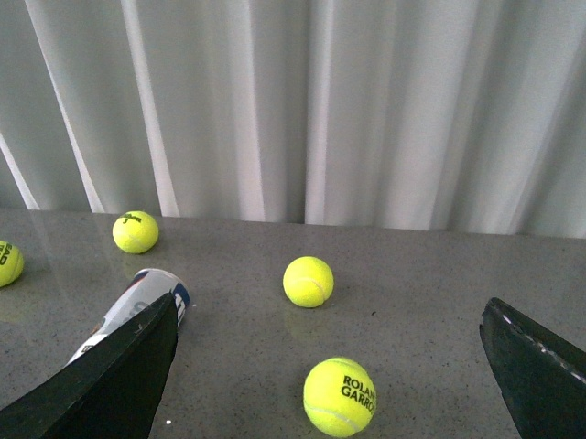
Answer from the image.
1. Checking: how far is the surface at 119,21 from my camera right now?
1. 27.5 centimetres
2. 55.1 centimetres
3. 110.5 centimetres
2
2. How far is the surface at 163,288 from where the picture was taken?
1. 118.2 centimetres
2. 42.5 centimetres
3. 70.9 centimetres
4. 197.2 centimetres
2
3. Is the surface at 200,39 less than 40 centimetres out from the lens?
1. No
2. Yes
1
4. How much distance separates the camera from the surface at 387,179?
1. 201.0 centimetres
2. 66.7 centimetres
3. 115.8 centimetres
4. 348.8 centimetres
2
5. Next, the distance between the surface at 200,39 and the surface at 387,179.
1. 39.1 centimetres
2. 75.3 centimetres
1
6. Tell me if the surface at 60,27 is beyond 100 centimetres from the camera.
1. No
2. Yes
1
